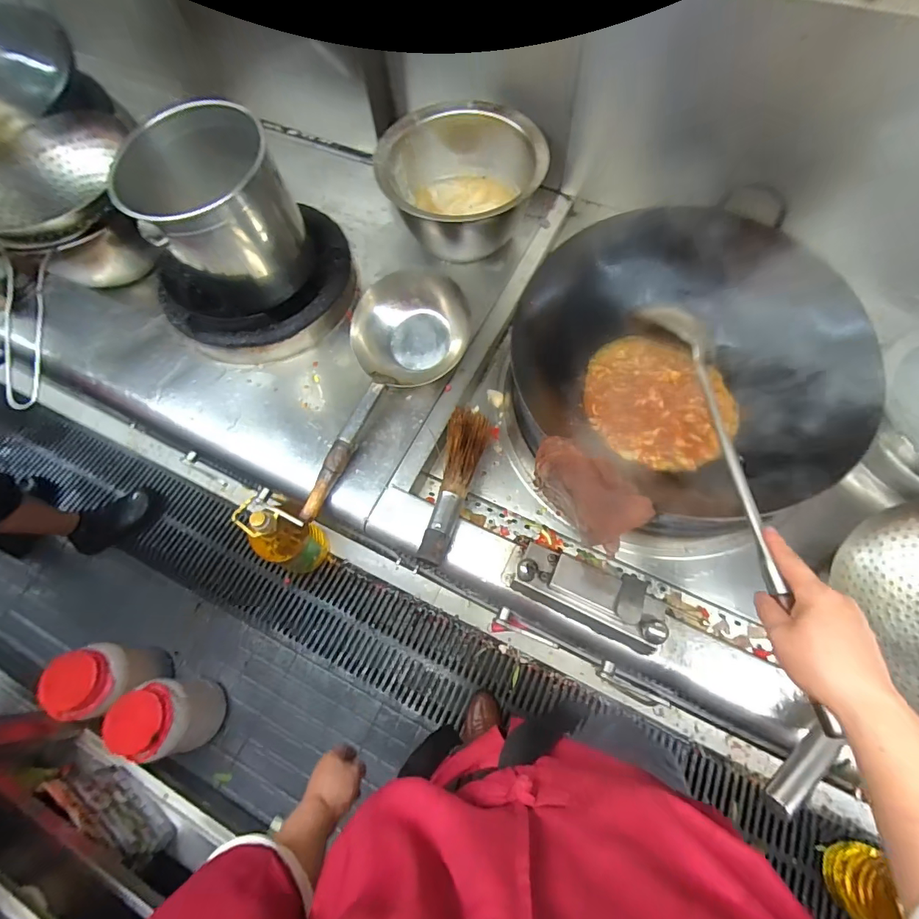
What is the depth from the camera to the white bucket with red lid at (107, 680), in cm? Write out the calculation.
Edges: (36, 698), (171, 656)
True size across the line of sight ≈ 36.6 cm
Size in pixels = sqrt((171 - 36)^2 + (698 - 656)^2) = 141 px
Focal length ≈ 450 px
Distance = focal length * true size / size in pixels = 450 * 36.6 / 141 = 116.8 cm
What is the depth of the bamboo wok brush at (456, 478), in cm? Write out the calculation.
Edges: (476, 410), (424, 564)
True size across the line of sight ≈ 24.8 cm
Size in pixels = sqrt((476 - 424)^2 + (564 - 410)^2) = 163 px
Distance = focal length * true size / size in pixels = 450 * 24.8 / 163 = 68.5 cm
